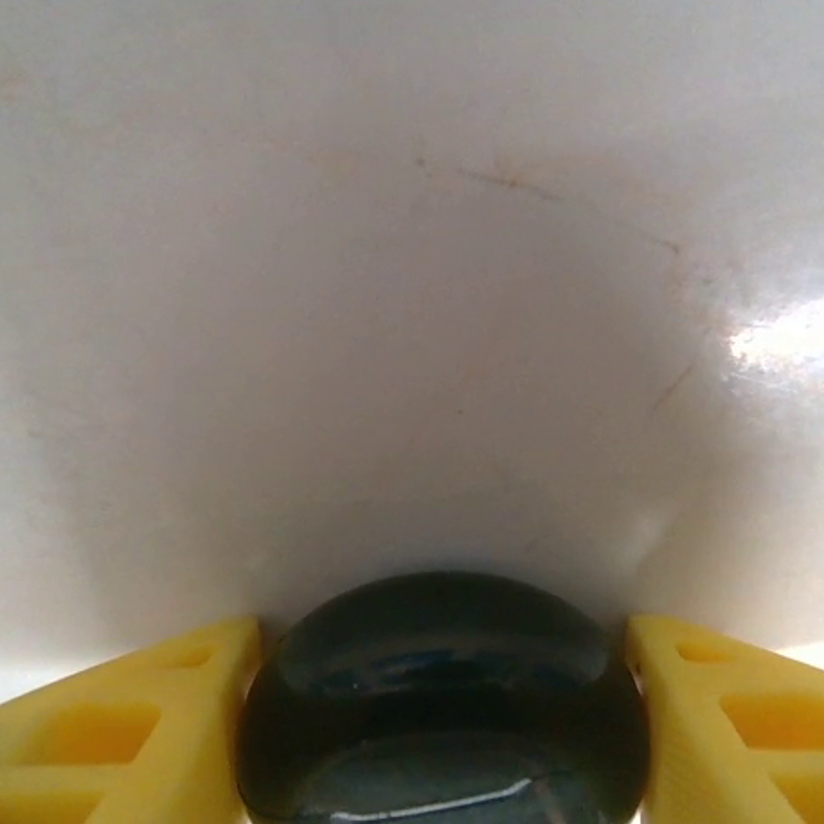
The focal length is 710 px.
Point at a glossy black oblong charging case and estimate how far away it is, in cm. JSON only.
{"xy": [430, 698], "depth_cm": 7.2}
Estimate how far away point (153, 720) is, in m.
0.070
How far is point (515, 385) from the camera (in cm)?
7.4
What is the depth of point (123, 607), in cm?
9.0
